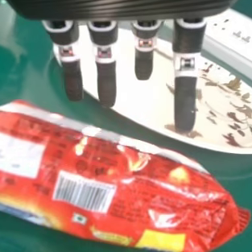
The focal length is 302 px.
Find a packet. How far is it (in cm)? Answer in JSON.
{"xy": [85, 184], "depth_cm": 12.7}
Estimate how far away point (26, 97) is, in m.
0.254
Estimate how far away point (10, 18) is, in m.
0.409
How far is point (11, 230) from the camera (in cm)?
14.3
